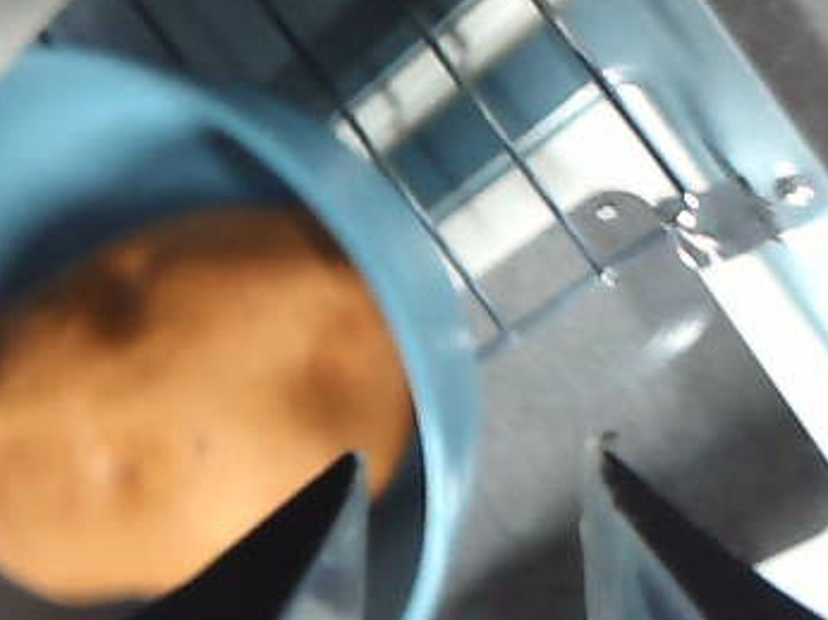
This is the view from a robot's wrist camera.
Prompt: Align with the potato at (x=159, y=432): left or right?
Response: From what I can see, left.

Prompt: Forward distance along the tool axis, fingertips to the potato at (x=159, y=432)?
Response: Around 2.8cm forward.

